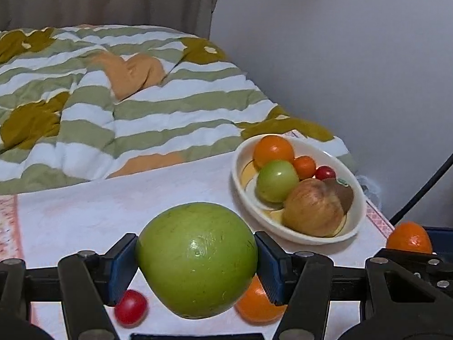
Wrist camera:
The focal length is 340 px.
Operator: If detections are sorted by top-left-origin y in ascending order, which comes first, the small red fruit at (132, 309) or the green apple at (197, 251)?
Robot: the green apple
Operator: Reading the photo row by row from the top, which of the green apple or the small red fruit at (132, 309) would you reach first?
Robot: the green apple
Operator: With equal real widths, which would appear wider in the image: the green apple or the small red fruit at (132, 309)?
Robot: the green apple
